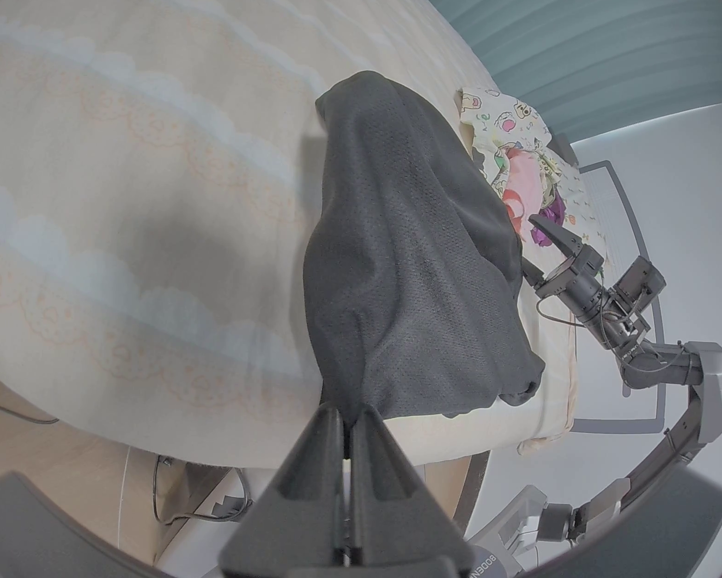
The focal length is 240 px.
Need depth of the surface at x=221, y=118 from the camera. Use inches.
3.3 inches

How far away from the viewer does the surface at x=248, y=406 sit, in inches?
3.2 inches

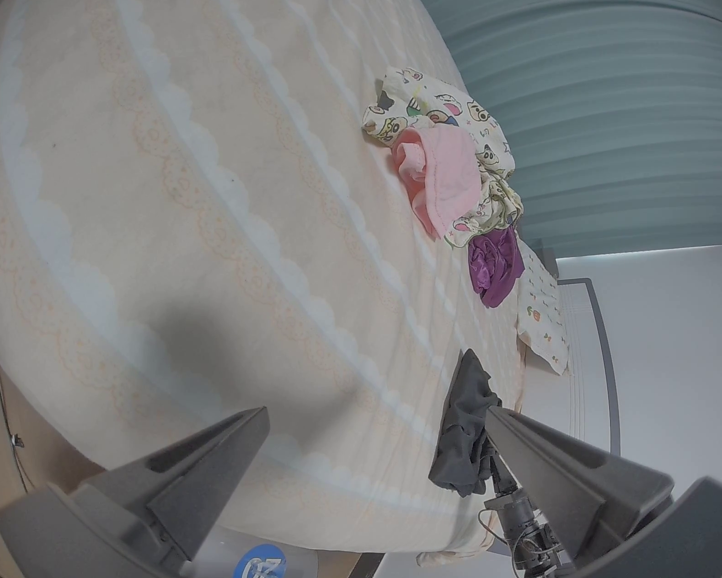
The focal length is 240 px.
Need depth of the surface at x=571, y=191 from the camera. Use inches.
43.8 inches

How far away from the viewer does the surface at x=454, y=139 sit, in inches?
8.8 inches

